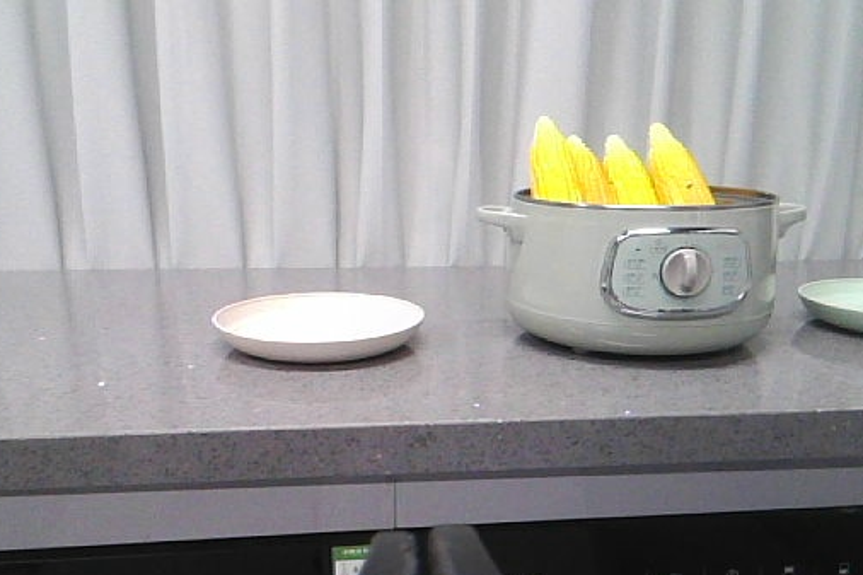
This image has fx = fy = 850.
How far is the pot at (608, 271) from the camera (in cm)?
72.0
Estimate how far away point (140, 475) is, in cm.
58.4
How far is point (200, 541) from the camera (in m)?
0.611
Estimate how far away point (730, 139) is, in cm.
118.4
